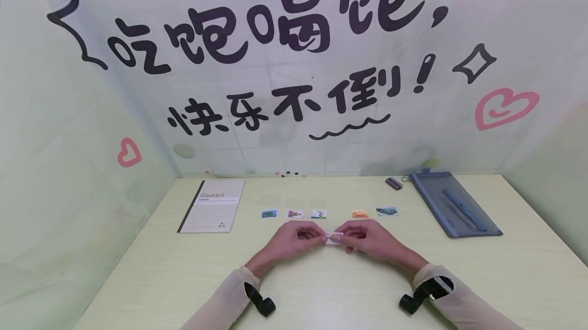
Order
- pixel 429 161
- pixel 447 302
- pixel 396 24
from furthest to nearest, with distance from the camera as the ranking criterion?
pixel 429 161 → pixel 396 24 → pixel 447 302

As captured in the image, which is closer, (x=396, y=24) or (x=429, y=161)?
(x=396, y=24)

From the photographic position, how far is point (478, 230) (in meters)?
0.504

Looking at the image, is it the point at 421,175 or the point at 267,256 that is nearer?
the point at 267,256

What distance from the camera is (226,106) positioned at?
539 millimetres

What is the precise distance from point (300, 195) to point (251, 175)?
7.07 inches

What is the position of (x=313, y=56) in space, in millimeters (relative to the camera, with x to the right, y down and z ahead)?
(37, -232, 441)

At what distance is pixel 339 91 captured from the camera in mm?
488

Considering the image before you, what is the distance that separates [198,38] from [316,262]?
0.550 metres

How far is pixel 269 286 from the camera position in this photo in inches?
18.13

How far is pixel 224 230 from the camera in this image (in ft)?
1.883

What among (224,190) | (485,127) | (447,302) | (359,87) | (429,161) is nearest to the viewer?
(447,302)

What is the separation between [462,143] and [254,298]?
0.614m

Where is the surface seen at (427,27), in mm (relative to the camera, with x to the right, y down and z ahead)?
(237, -272, 409)

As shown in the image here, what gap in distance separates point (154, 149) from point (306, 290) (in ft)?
1.888

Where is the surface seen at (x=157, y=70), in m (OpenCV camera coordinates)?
(-0.290, -0.222, 0.480)

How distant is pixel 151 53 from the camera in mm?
457

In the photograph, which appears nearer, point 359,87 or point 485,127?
point 359,87

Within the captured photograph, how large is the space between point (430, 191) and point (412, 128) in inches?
7.57

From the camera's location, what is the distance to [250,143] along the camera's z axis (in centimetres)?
62.0

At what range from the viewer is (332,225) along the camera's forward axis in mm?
560

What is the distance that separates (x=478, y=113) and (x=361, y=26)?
1.135 ft

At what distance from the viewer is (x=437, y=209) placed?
0.555 m
